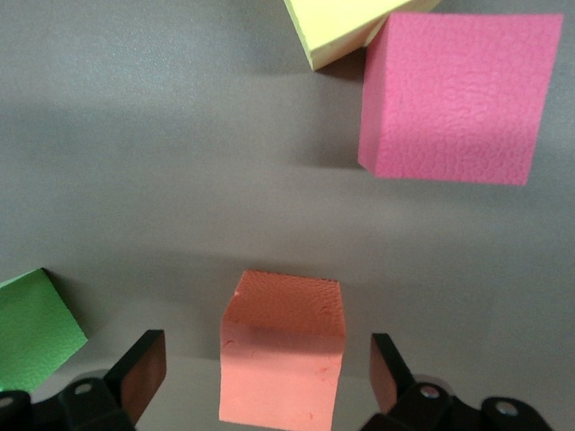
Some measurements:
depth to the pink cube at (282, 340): 16 cm
